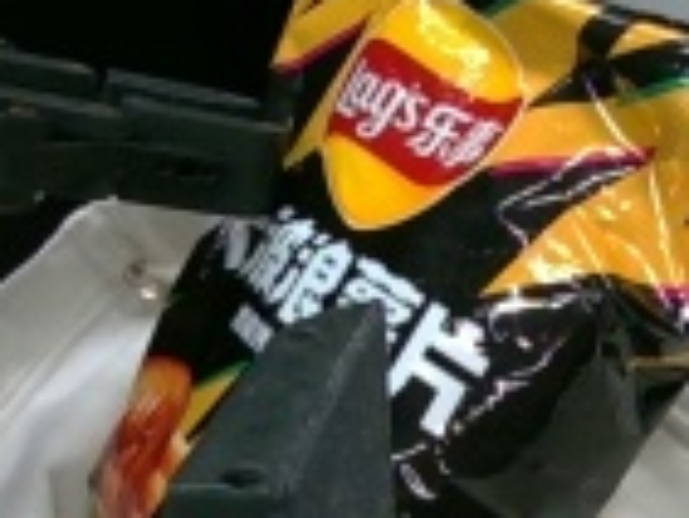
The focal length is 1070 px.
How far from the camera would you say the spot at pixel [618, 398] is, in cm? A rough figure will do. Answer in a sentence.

The distance from the camera to the spot at pixel [618, 398] is 21 centimeters.

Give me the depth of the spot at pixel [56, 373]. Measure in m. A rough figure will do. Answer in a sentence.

In camera coordinates, the spot at pixel [56, 373] has a depth of 0.34 meters.

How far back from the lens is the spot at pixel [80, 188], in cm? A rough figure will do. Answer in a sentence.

The z-distance from the camera to the spot at pixel [80, 188] is 24 centimeters.

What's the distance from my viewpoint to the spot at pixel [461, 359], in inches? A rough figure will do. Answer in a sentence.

In this image, the depth of the spot at pixel [461, 359] is roughly 8 inches.

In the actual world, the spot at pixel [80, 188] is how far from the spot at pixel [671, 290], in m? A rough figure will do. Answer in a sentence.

The straight-line distance between the spot at pixel [80, 188] and the spot at pixel [671, 290] is 0.13 meters.

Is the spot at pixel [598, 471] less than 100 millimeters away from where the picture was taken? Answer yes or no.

No

